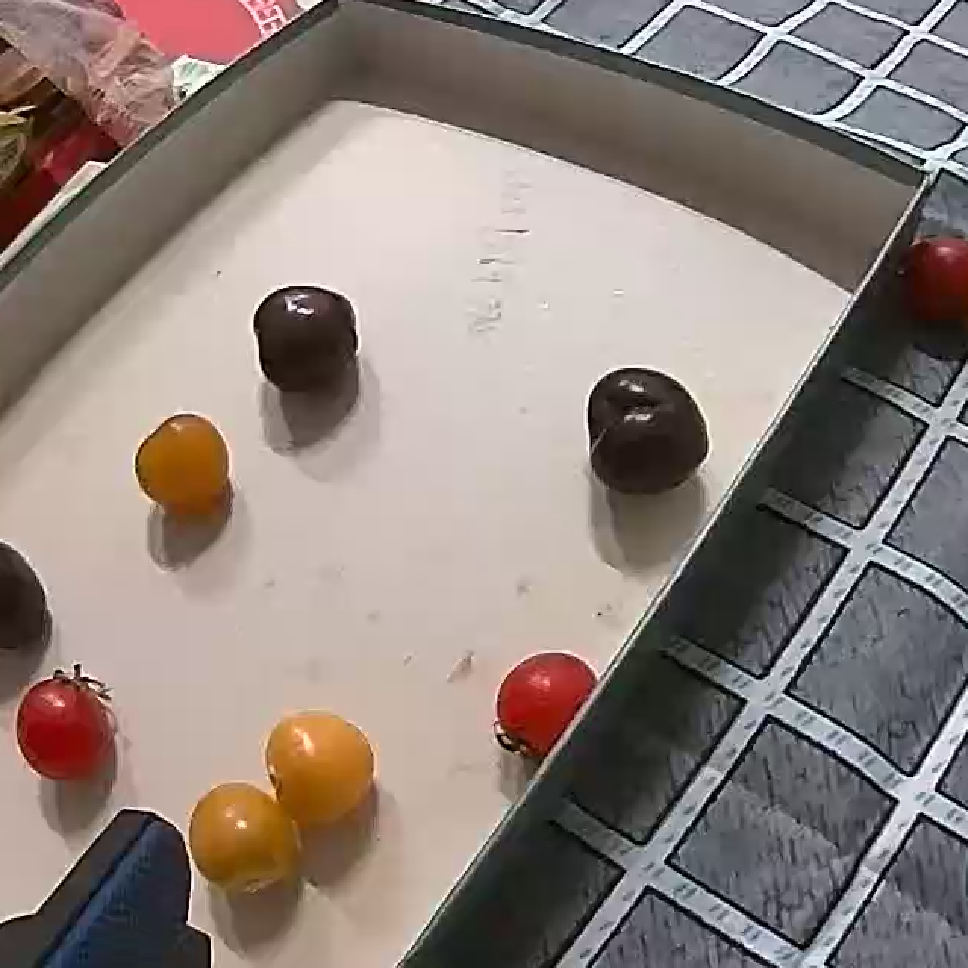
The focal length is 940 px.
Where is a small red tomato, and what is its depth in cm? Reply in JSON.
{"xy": [543, 693], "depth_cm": 17.8}
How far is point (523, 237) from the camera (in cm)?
25.2
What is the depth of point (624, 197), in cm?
25.6
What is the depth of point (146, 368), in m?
0.24
